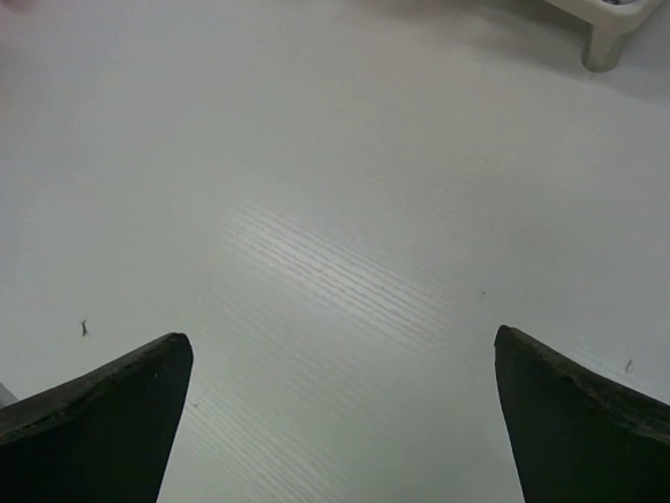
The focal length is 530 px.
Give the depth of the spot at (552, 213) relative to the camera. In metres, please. Approx. 0.327 meters.
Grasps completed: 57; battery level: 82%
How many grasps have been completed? 57 grasps have been completed.
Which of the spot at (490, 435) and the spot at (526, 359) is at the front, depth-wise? The spot at (526, 359).
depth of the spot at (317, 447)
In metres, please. Approx. 0.322 meters.
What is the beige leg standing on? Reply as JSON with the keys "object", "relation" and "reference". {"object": "beige leg", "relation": "on", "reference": "pale surface"}
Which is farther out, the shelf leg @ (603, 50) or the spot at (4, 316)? The spot at (4, 316).
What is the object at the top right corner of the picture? It is the corner of a pale beige item with a short, rounded leg.
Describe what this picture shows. Two dark gripper fingers reach in from the bottom corners over a mostly empty, pale surface with a few small dark marks, and part of a beige object with a leg shows at the top right.
